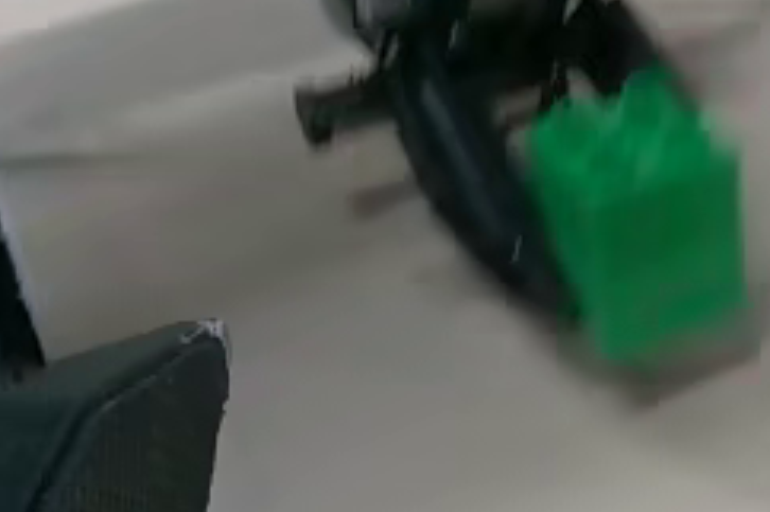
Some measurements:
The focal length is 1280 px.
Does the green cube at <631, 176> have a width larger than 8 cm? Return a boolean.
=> false
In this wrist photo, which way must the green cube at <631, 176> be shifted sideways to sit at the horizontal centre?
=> left
